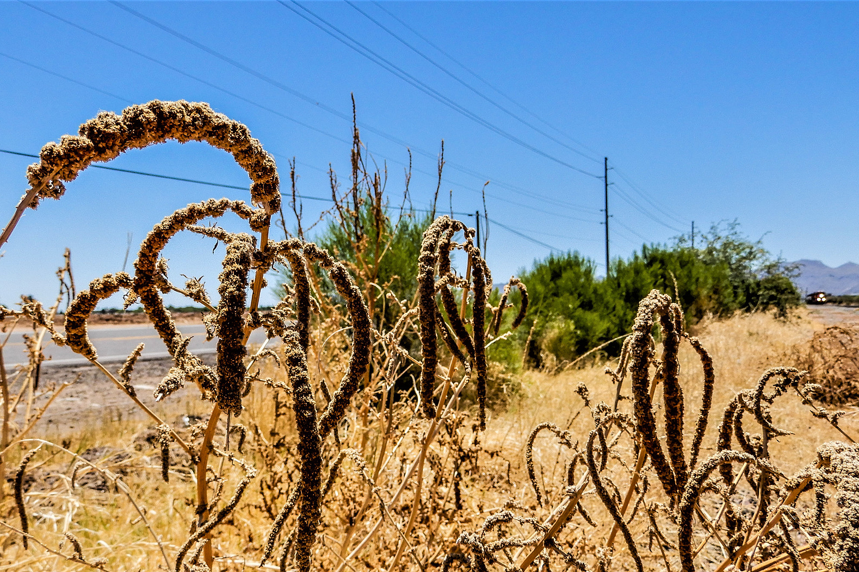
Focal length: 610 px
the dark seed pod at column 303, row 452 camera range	40.7cm.
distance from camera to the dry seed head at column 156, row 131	40.5cm.
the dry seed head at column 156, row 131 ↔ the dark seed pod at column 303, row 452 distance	23.4cm.
